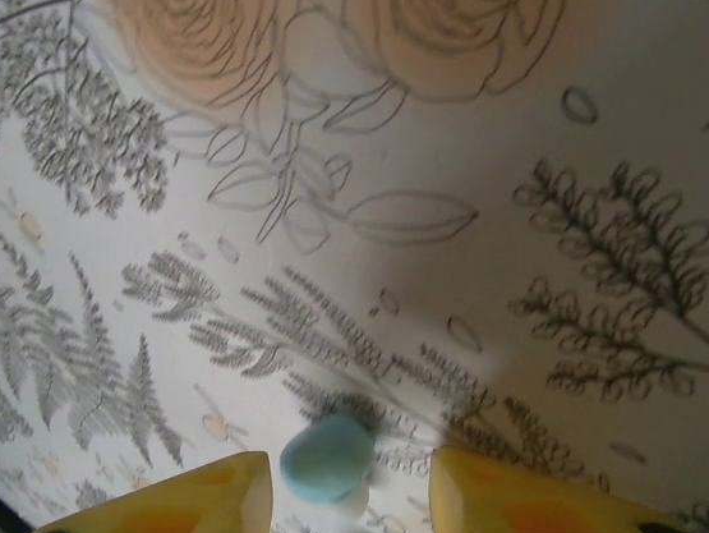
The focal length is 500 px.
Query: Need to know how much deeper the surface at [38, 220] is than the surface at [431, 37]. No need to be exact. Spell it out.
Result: Sixty-six millimetres
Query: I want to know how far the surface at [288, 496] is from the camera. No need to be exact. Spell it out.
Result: One hundred twenty-eight millimetres
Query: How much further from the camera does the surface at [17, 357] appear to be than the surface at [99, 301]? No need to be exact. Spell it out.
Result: Forty-nine millimetres
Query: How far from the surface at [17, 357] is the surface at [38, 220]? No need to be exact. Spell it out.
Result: Eighty-one millimetres
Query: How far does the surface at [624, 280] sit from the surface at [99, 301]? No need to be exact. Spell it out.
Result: One hundred twenty-three millimetres
